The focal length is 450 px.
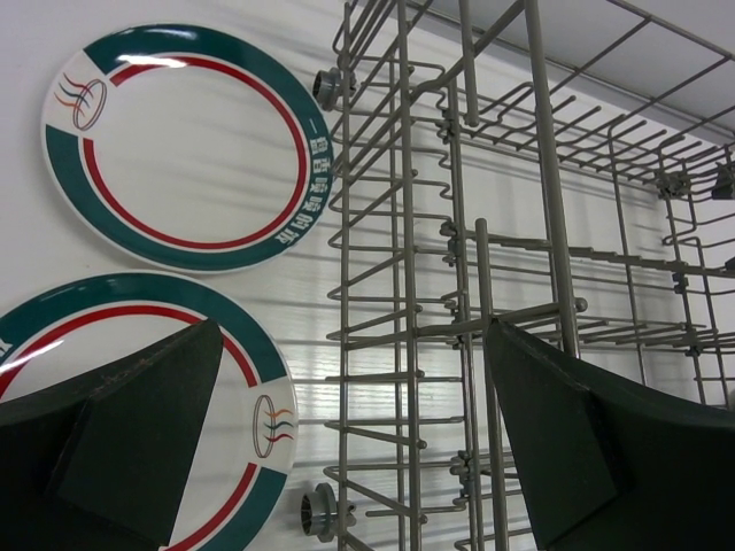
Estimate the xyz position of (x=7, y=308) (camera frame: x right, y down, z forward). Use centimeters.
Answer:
(-22.1, 2.0, 27.0)

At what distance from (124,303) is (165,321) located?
2.8 centimetres

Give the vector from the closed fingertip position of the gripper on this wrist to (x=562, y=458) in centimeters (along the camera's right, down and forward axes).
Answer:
(4.6, 1.9, -5.7)

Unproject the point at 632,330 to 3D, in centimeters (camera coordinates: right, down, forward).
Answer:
(28.1, 5.9, 48.2)

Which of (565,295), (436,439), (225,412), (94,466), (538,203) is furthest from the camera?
(538,203)

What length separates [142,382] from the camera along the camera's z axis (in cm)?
9.7

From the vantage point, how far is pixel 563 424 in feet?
0.300

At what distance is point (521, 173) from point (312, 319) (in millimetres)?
289

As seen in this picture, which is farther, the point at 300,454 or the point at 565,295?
the point at 300,454

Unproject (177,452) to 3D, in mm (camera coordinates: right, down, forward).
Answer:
(-50, 45, 114)

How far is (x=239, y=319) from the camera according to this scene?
1.030 feet

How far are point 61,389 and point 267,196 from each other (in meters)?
0.281

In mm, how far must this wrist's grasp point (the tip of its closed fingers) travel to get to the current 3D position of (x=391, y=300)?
228

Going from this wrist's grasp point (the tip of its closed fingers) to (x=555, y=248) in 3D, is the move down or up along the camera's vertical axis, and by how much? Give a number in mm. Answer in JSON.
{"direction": "up", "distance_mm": 27}

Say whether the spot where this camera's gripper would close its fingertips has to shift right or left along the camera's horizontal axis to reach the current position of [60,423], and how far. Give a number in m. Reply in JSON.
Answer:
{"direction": "left", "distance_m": 0.043}

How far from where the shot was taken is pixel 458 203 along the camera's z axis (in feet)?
1.297

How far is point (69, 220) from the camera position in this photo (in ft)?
0.970

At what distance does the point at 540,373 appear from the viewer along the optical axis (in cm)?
10.3

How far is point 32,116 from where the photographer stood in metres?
0.302

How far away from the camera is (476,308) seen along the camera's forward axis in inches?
15.96

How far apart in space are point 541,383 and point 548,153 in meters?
0.084

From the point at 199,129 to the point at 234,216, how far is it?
0.245 feet

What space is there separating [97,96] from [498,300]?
0.369 m

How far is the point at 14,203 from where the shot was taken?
0.285 meters

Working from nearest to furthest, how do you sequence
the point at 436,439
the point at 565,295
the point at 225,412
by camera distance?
the point at 565,295
the point at 225,412
the point at 436,439

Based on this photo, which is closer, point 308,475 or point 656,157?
point 308,475

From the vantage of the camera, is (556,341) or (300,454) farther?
(556,341)
